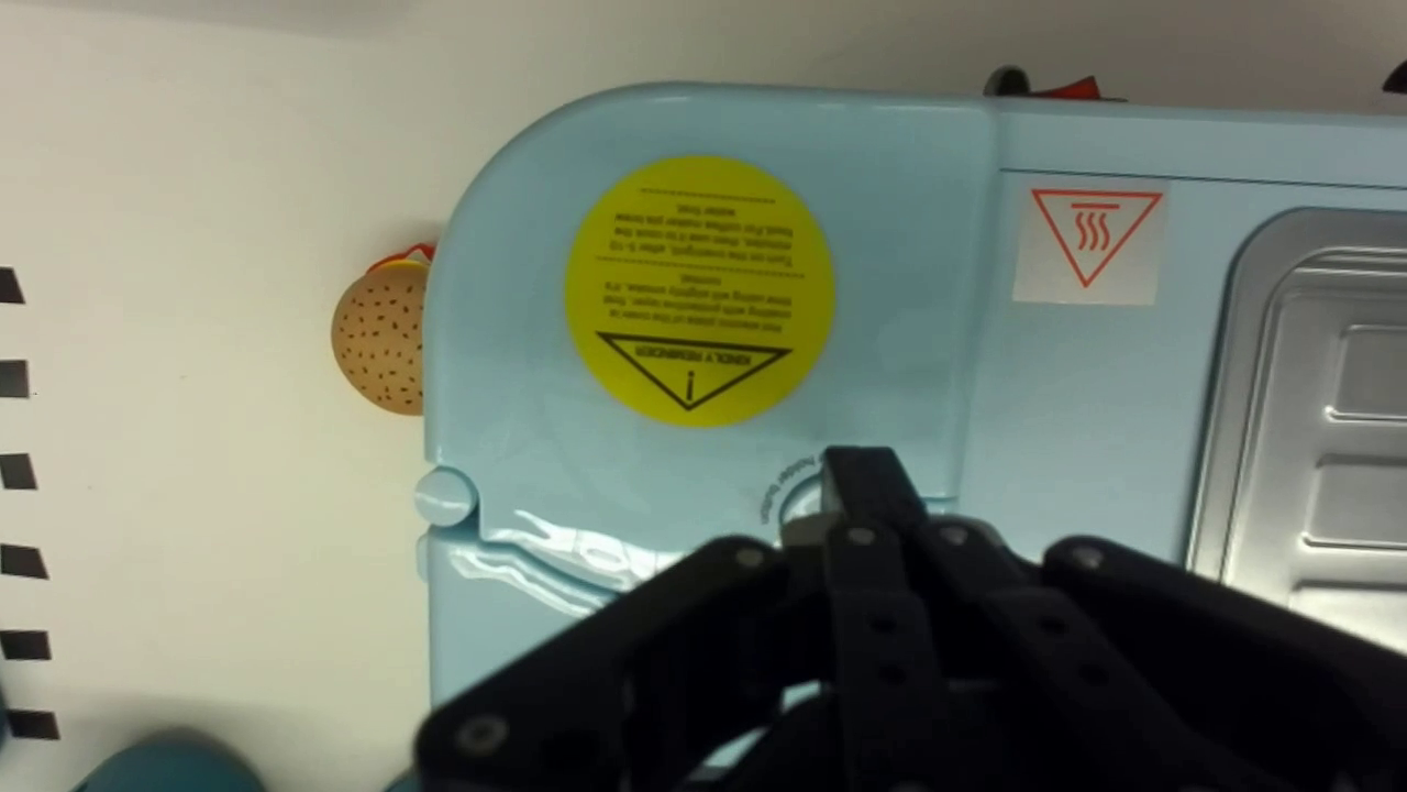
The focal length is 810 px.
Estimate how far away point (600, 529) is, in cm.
20.5
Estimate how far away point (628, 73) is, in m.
0.38
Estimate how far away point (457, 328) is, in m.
0.20
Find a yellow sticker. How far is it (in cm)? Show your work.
Pixel: (700, 284)
Endpoints: (699, 156), (699, 426)
Size in pixels = 426 - 156 = 270 px
True size ≈ 6.4 cm
Distance from the camera = focal length × true size / size in pixels = 810 × 6.4 / 270 = 19.2 cm
